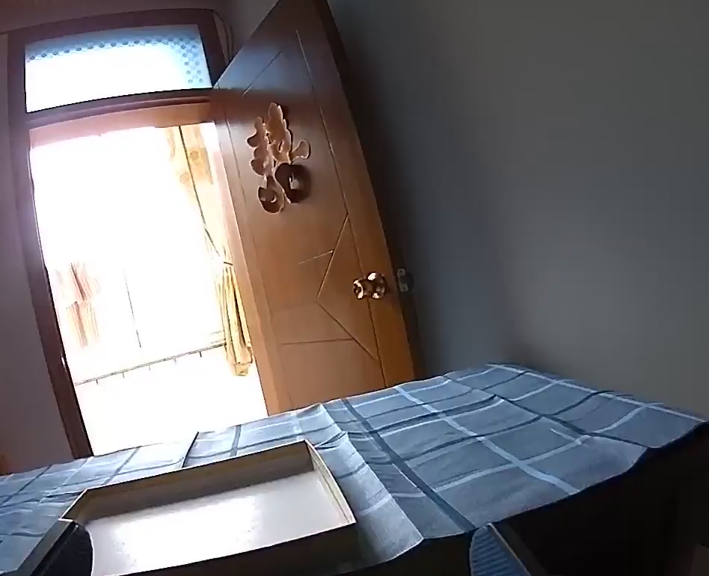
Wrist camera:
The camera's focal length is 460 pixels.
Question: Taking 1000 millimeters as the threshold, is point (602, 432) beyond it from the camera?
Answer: Nope.

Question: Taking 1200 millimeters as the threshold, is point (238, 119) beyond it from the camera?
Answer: Yep.

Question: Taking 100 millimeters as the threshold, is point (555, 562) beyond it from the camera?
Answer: Yep.

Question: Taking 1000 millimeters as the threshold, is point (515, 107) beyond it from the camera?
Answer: Nope.

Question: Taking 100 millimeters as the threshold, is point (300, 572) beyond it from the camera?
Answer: Yep.

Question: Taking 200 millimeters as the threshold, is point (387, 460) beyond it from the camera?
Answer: Yep.

